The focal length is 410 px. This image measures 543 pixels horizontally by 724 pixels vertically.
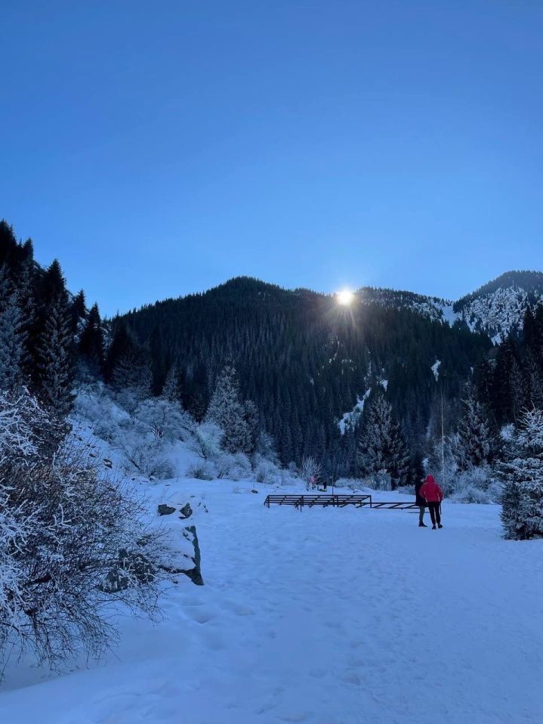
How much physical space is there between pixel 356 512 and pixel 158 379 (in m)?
49.2

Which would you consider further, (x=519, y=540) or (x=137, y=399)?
(x=137, y=399)

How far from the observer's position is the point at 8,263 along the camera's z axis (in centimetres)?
4372

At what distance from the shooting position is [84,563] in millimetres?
4430

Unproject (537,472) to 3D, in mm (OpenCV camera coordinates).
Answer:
(8420, 3511, 13049)

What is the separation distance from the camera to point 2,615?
12.5 feet

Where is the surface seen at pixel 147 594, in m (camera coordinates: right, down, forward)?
(-1.89, 3.55, 6.28)

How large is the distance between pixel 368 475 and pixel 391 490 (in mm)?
4059

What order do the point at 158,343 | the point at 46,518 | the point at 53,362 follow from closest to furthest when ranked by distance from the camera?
the point at 46,518, the point at 53,362, the point at 158,343

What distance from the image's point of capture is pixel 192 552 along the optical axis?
824cm

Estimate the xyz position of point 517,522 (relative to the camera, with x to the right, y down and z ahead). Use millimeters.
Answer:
(7789, 5085, 13032)

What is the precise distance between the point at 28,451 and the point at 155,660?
2738mm

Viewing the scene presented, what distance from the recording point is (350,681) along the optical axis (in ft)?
14.1

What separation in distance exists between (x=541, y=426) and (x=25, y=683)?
49.7 ft

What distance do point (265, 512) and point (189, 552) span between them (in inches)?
545

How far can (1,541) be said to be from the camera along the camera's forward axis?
3.46m

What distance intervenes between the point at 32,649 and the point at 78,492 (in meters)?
1.80

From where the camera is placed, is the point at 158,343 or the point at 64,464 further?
the point at 158,343

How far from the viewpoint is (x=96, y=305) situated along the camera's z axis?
6172 cm

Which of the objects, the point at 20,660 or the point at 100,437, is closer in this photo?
the point at 20,660

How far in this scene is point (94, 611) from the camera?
15.2 feet

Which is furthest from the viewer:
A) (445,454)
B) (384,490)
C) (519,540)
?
(445,454)

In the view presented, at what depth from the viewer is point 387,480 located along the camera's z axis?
4867cm
